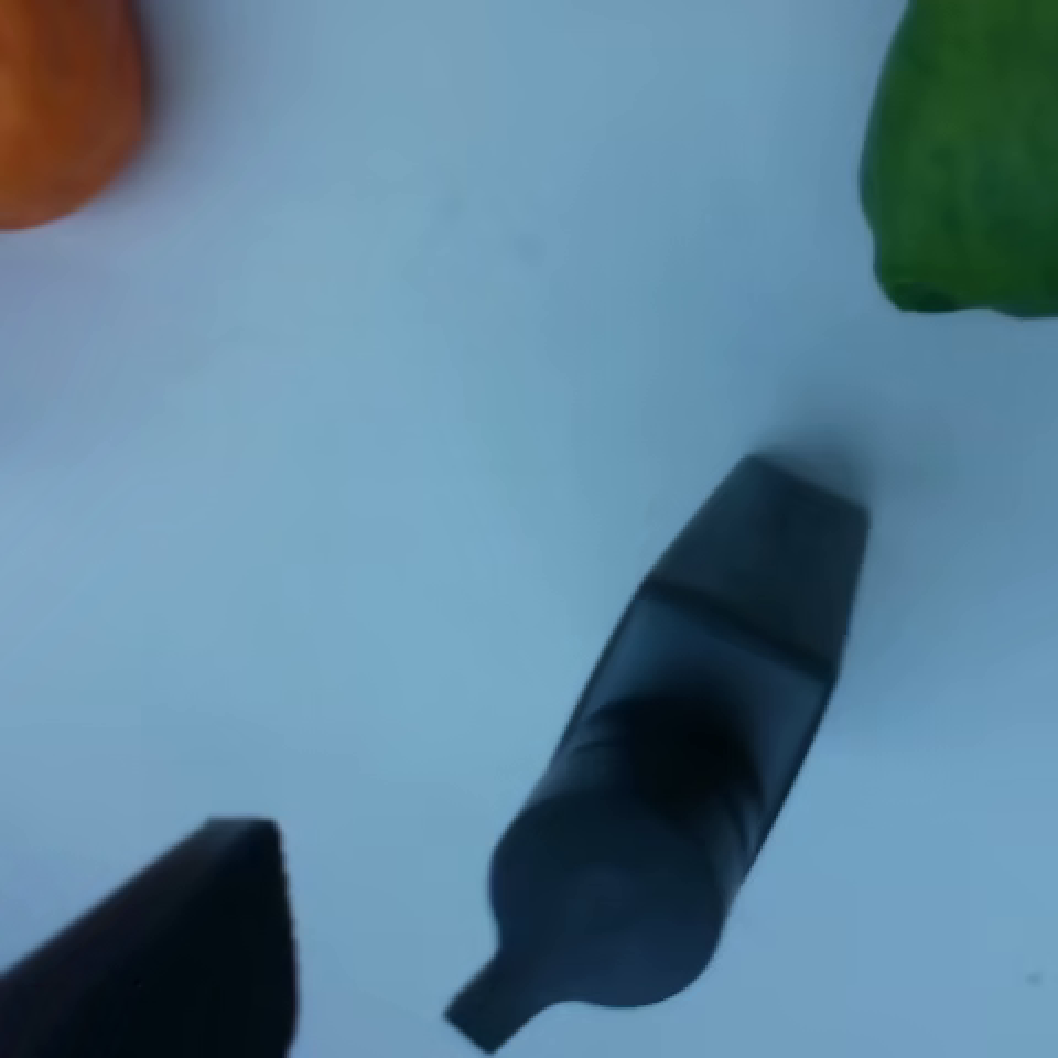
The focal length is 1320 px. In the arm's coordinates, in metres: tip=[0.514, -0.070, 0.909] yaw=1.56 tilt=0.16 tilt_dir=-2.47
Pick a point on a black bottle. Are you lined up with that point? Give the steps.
Black bottle: at (620, 869)
Spot straight below the gripper: (810, 457)
Offset right in the image ≈ -0.024 m
Offset up in the image ≈ -0.034 m
Image right, in the arm's axes = (cos(yaw), sin(yaw)) = (cos(1.56), sin(1.56)) = (0.011, 1.000)
Image up, in the arm's axes = (-sin(yaw), cos(yaw)) = (-1.000, 0.011)
Move = offset right × image right + offset up × image up = -0.024 × (0.011, 1.000) + (-0.034) × (-1.000, 0.011) = (0.034, -0.024) m
New position = tip + move = (0.514, -0.070) + (0.034, -0.024) = (0.548, -0.094) m
Length of the move = √(0.034² + (-0.024)²) = 0.042 m
Lined up (within 0.02 m)? 0.042 ≥ 0.02, so no
